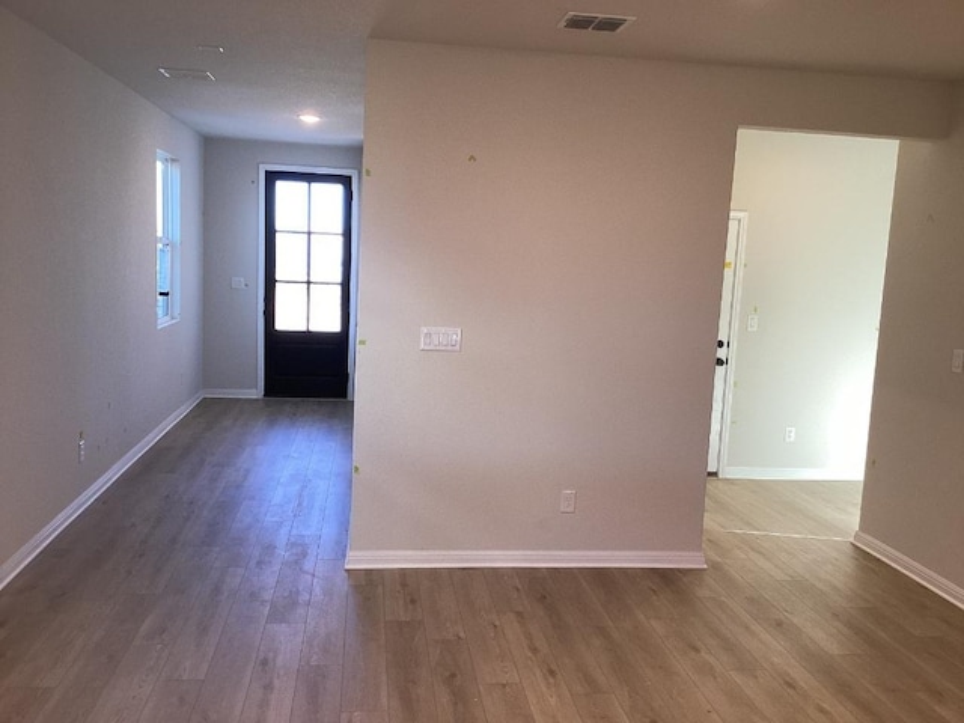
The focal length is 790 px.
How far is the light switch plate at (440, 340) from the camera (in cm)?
365.8
